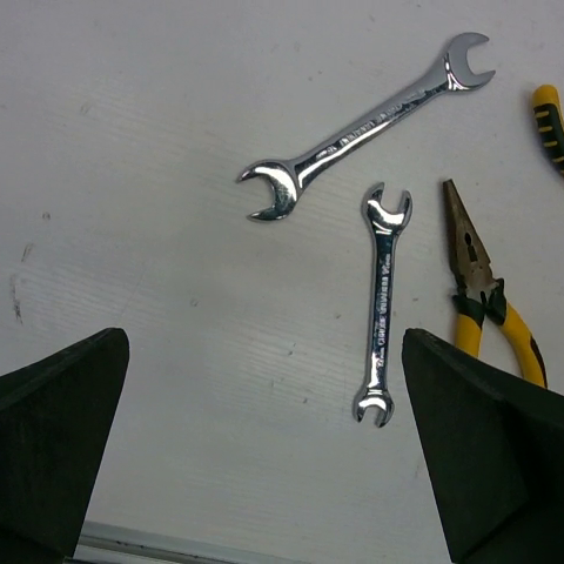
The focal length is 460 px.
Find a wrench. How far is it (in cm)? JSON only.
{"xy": [387, 226], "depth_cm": 27.2}
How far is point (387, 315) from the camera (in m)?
0.279
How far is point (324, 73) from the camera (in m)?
0.256
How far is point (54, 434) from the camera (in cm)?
10.3
